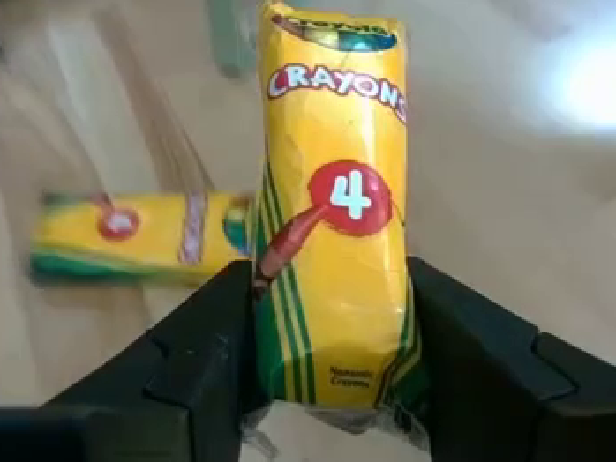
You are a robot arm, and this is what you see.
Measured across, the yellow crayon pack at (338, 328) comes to 26mm.
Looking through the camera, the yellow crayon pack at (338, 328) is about 86mm away.
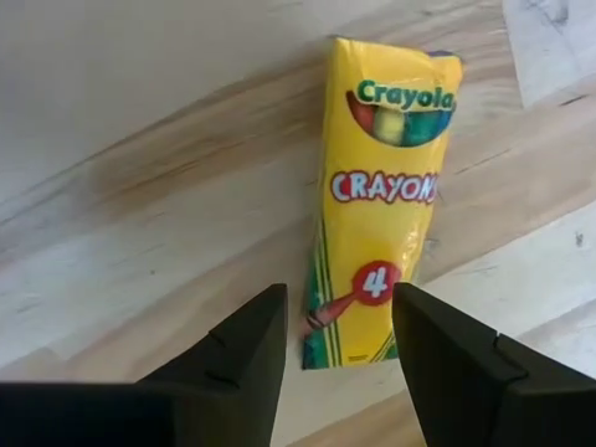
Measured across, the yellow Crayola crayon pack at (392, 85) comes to 29mm.
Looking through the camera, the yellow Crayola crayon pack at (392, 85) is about 90mm away.
